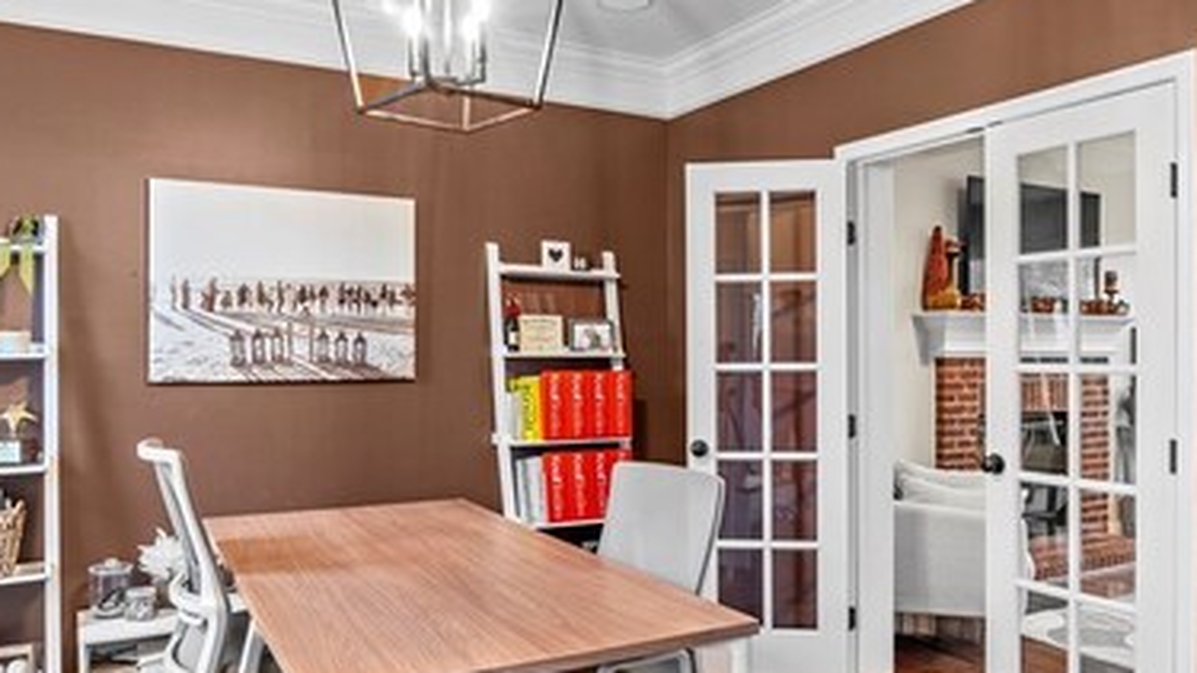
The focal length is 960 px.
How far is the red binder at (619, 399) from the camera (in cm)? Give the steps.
Edges: (619, 368), (621, 439)
Real size ≈ 30.5 cm
Size in pixels = √((621 − 619)² + (439 − 368)²) = 71 px
Depth = focal length × real size ÷ size in pixels = 960 × 30.5 ÷ 71 = 412.4 cm
